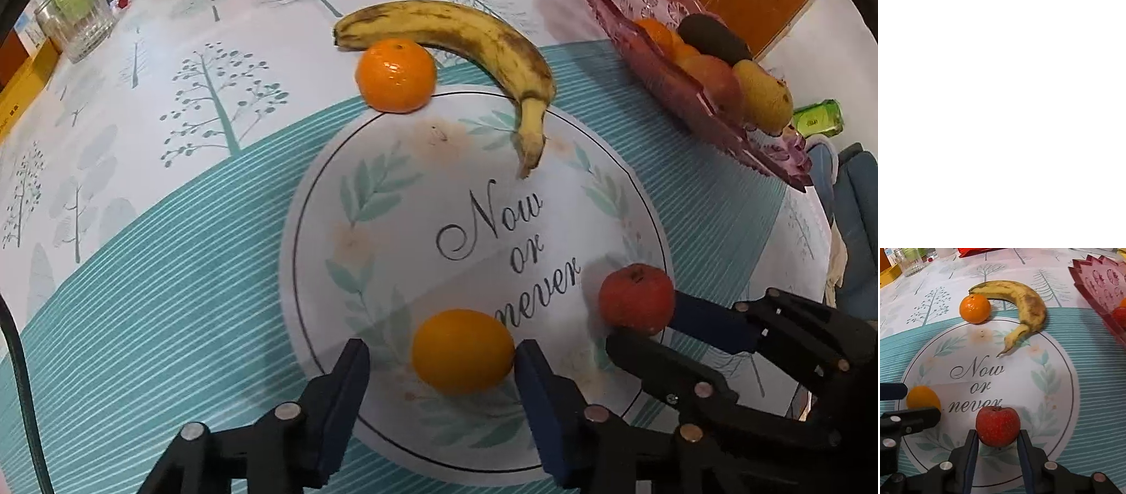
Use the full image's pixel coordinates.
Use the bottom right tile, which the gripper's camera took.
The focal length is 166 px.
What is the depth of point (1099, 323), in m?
0.181
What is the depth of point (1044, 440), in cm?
13.3
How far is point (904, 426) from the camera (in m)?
0.098
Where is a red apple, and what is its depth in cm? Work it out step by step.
Position in the image: (998, 426)
Edge pixels: (975, 425), (1020, 428)
Size in pixels = sqrt((1020 - 975)^2 + (428 - 425)^2) = 45 px
Physical size ≈ 3.1 cm
Depth = focal length * physical size / size in pixels = 166 * 3.1 / 45 = 11.4 cm
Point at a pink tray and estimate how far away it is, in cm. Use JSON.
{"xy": [1105, 285], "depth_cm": 16.8}
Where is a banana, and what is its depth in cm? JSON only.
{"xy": [1018, 299], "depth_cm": 18.2}
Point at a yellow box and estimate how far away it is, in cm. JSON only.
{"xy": [880, 281], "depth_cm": 39.6}
